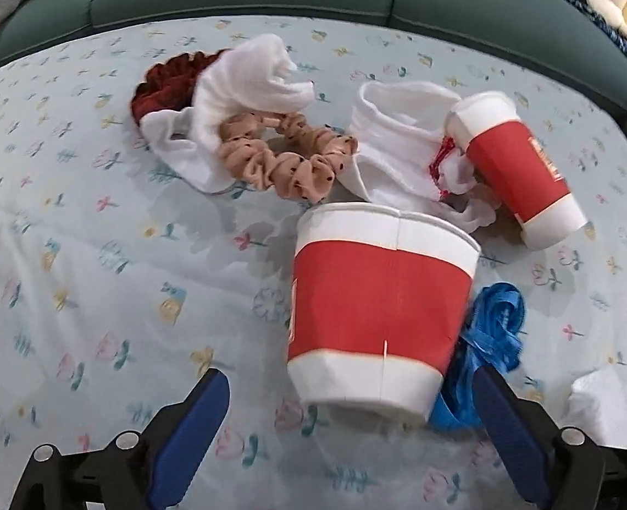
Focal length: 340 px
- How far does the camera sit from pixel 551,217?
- About 5.4 inches from the camera.
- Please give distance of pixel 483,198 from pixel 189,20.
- I get 13.1 inches.
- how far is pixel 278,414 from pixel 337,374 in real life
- I'd say 1.8 inches.
